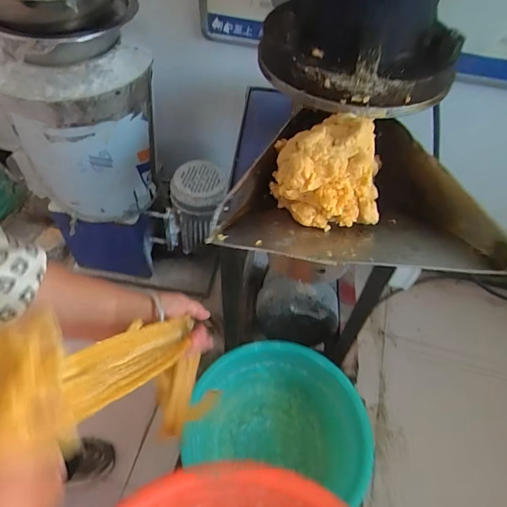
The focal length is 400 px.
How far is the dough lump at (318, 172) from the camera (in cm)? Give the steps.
Edges: (326, 118), (326, 231)
Real size ~ 6.9 cm
Size in the image = 231 - 118 = 113 px
Depth = focal length * real size / size in the image = 400 * 6.9 / 113 = 24.4 cm
